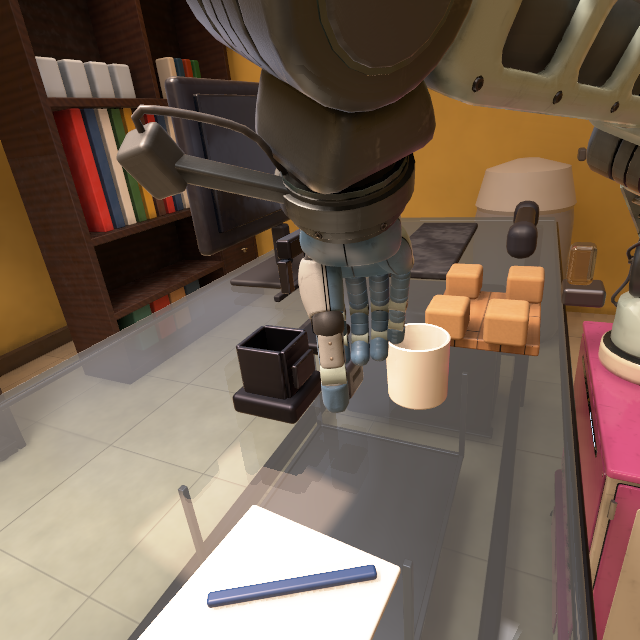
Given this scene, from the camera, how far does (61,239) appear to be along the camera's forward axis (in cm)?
196.1

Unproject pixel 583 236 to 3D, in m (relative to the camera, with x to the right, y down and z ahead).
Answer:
(1.393, -0.442, 2.309)

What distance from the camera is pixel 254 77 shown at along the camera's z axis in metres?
2.716

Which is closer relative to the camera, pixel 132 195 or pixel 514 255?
pixel 514 255

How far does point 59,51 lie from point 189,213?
91.5 centimetres

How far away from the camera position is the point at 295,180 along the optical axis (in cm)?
19.6

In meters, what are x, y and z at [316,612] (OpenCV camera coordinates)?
(-0.003, 0.229, 0.341)

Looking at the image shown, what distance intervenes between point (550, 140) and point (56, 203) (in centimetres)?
235.2

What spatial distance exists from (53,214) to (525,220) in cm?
188.4

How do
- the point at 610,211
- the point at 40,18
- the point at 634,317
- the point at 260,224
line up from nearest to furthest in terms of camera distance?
the point at 634,317
the point at 260,224
the point at 40,18
the point at 610,211

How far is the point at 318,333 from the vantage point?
242 millimetres

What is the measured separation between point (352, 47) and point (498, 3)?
6.6 cm

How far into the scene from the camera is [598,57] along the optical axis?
21.6 cm

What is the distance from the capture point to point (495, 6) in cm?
15.0

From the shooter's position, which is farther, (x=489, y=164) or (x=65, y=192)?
(x=489, y=164)

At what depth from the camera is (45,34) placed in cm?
197.7

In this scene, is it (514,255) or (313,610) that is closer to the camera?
(313,610)

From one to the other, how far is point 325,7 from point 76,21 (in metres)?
2.674

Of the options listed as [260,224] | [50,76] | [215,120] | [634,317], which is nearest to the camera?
[215,120]

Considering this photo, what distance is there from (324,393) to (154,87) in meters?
2.406

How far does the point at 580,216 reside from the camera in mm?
2278

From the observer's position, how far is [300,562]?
1.253ft

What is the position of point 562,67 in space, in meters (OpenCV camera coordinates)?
(0.106, -0.110, 0.191)
